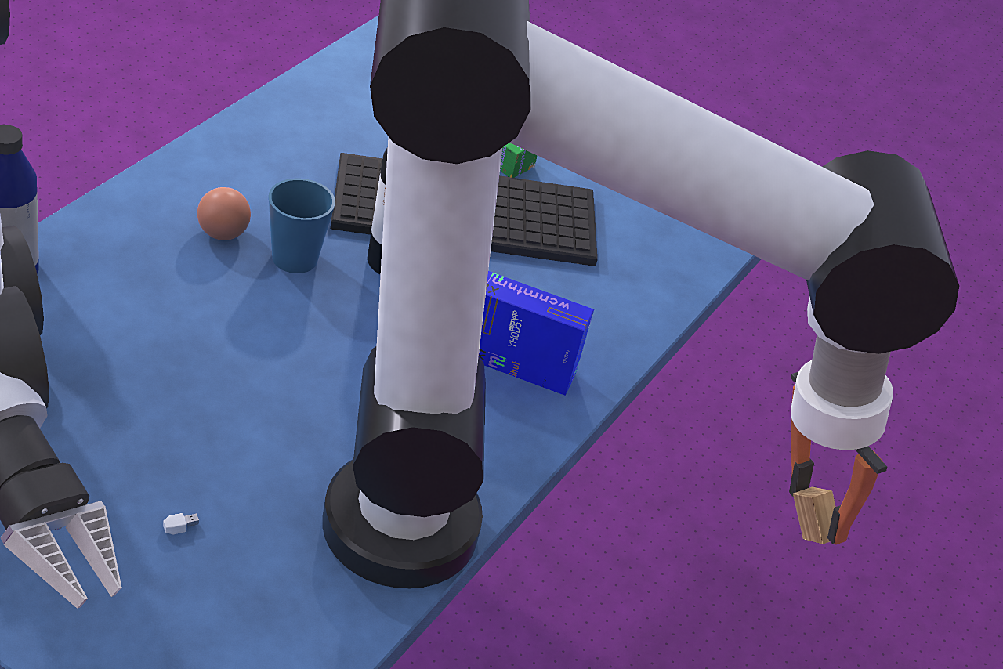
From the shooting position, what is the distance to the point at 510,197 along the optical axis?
183.6 centimetres

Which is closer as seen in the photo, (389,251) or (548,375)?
(389,251)

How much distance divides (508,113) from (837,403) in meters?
0.416

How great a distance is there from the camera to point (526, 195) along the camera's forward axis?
1.843 m

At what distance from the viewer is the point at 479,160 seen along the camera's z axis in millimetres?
1139

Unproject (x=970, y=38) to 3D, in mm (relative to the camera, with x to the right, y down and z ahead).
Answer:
(1094, -690, 3704)

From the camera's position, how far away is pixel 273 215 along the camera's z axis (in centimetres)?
164.8

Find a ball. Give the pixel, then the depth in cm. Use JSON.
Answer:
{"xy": [223, 213], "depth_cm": 167.6}

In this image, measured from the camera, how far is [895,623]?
233.6 cm

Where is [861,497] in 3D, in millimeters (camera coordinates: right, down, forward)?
(308, 139, 1359)

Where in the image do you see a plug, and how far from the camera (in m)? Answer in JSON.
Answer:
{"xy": [179, 522], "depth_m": 1.406}

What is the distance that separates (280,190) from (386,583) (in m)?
0.481

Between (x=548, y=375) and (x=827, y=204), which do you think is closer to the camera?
(x=827, y=204)

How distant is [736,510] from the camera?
8.036 feet

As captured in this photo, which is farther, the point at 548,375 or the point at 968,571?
the point at 968,571

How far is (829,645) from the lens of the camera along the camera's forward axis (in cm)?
228.3

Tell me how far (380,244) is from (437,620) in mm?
701

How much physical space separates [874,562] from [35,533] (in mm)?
1539

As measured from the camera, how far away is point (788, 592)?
2.344 m
